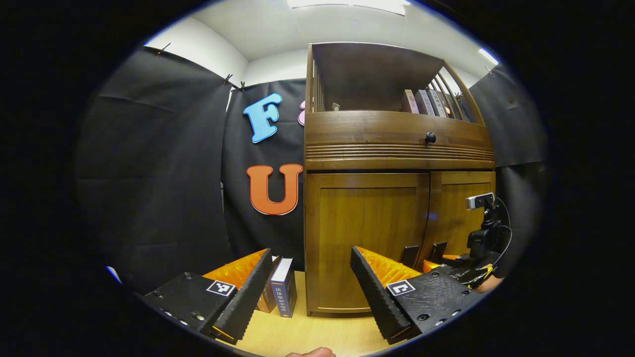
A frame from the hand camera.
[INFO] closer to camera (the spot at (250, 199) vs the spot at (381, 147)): spot at (381, 147)
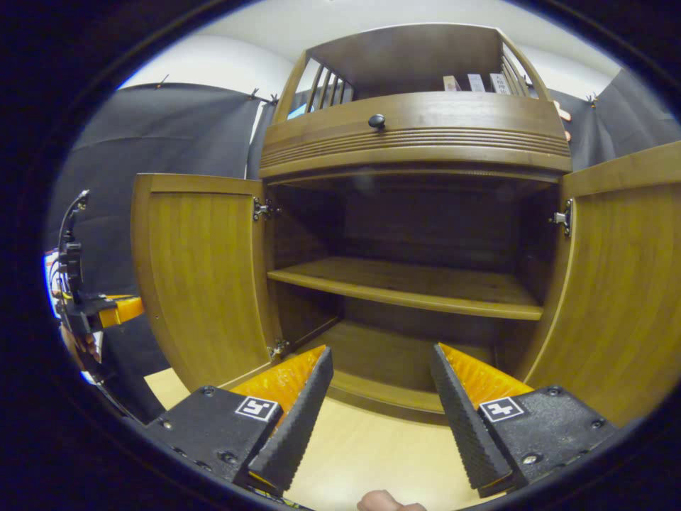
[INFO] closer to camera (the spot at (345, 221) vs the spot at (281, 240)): spot at (281, 240)
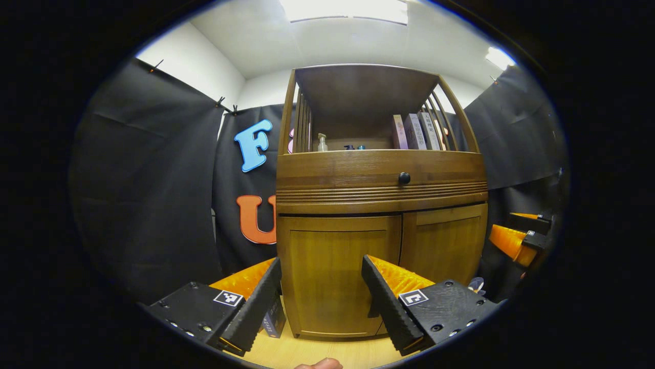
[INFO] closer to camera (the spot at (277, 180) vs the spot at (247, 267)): spot at (277, 180)
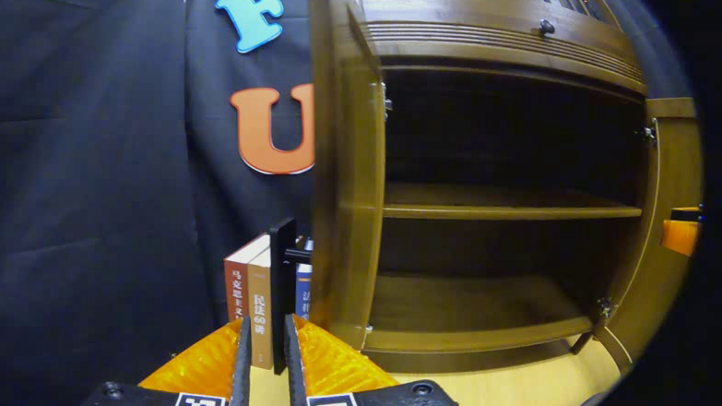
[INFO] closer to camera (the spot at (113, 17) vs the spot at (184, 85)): spot at (113, 17)
